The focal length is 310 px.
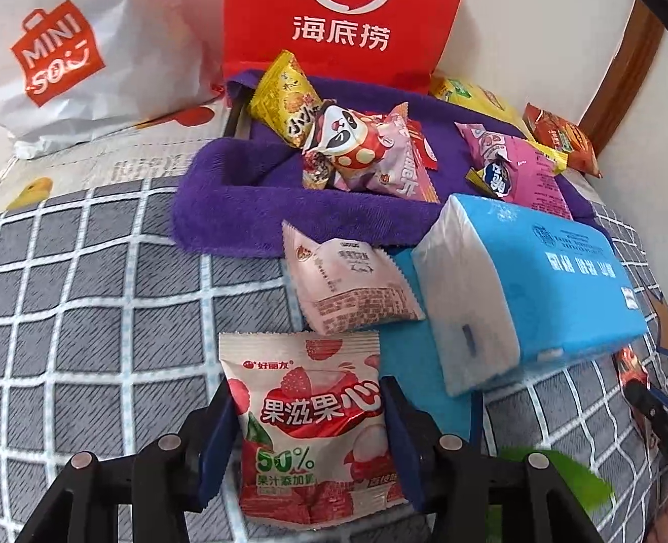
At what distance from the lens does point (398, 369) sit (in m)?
0.141

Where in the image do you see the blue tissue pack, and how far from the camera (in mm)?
(532,289), 111 mm

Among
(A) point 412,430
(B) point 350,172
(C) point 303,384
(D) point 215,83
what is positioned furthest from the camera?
(D) point 215,83

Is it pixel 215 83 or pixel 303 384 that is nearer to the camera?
pixel 303 384

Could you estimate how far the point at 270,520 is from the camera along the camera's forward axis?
8.3 cm

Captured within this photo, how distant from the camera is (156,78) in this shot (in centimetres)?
21.7

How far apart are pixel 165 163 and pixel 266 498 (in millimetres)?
229

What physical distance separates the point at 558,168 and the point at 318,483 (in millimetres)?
293

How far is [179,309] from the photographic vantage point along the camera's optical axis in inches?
5.38

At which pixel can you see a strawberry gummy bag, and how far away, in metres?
(311, 426), 0.097 metres

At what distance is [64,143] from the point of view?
0.211 metres

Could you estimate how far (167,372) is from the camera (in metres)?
0.117

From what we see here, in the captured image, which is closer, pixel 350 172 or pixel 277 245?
pixel 277 245

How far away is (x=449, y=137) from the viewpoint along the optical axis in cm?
30.3

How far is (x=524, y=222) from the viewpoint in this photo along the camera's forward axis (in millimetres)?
135

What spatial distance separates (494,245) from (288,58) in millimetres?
200

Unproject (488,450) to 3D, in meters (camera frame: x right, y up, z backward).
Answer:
(0.079, -0.086, -0.123)

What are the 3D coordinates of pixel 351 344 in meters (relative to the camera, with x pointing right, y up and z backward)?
(0.007, -0.029, -0.122)

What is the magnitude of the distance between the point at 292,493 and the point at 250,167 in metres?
0.177
